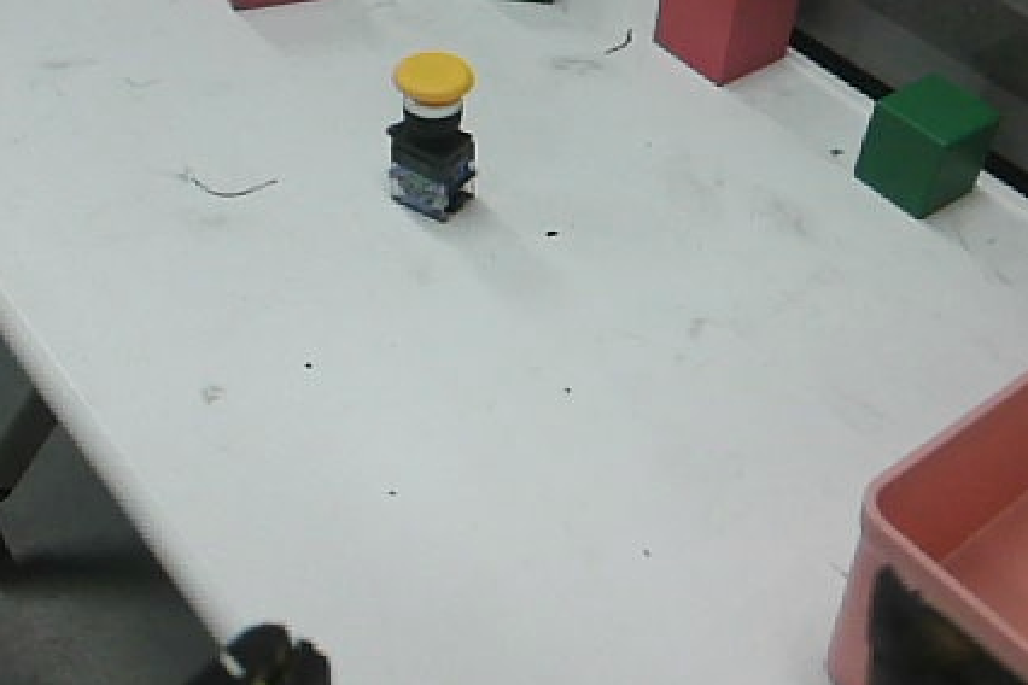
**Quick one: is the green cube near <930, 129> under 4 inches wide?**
yes

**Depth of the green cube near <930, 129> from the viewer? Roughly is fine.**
24 inches

